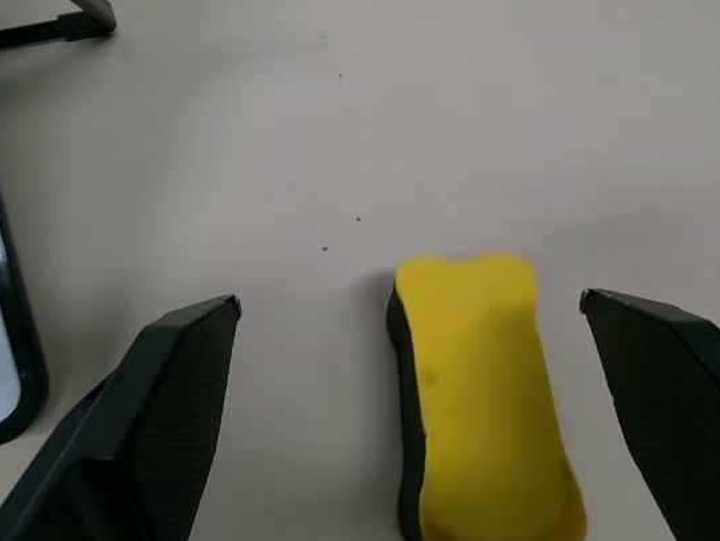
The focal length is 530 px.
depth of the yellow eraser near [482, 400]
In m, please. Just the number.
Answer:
0.103
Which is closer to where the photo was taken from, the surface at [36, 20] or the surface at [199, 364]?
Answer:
surface at [199, 364]
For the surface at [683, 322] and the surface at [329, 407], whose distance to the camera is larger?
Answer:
surface at [329, 407]
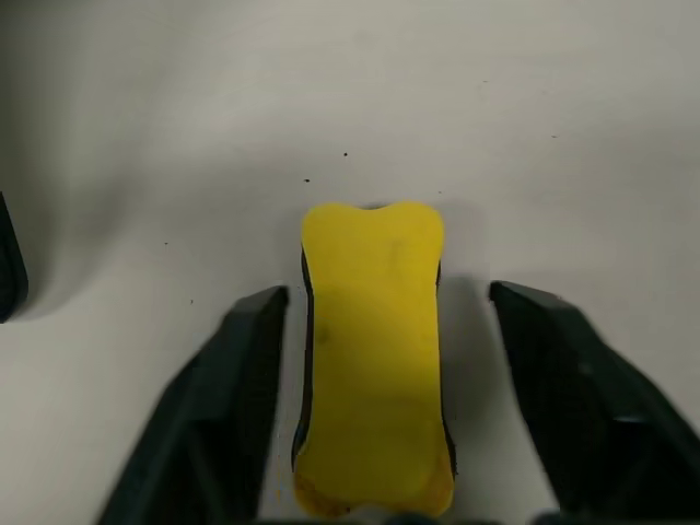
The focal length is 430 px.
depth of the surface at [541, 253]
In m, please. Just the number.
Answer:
0.116
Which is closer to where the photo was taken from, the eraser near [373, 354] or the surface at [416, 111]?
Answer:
eraser near [373, 354]
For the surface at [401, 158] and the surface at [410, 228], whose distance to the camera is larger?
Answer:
surface at [401, 158]
